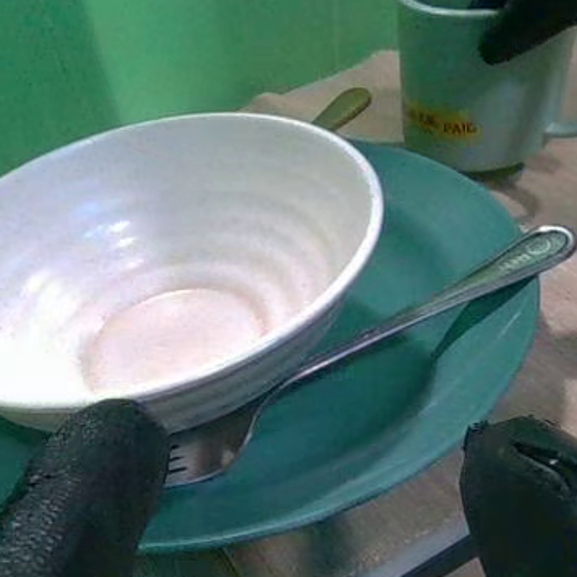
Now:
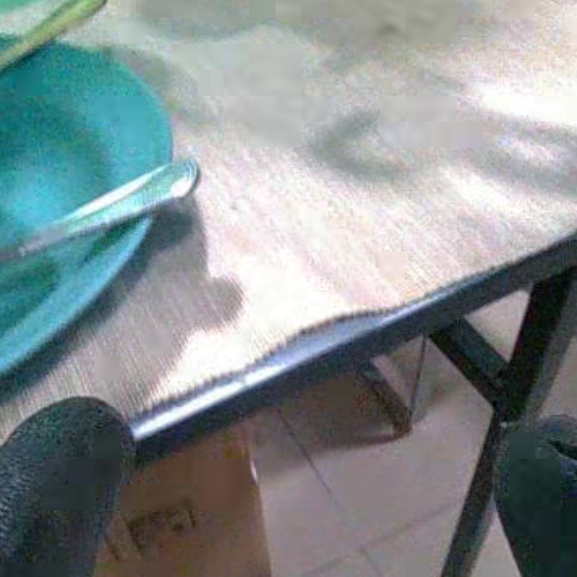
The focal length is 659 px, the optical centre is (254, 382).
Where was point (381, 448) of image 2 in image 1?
hidden
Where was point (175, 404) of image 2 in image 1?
out of view
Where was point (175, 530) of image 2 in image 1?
out of view
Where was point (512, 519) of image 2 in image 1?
on the gripper
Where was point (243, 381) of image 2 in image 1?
out of view
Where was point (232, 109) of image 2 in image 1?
hidden
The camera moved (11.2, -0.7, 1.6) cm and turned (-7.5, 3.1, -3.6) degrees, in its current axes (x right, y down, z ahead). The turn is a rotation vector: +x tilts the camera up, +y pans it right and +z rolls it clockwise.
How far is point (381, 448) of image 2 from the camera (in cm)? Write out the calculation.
Same point in image 1: hidden, so can't triangulate
Depth ≈ 89.2 cm
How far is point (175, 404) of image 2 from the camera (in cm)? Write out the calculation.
Same point in image 1: out of view, so can't triangulate
Depth ≈ 18.9 cm
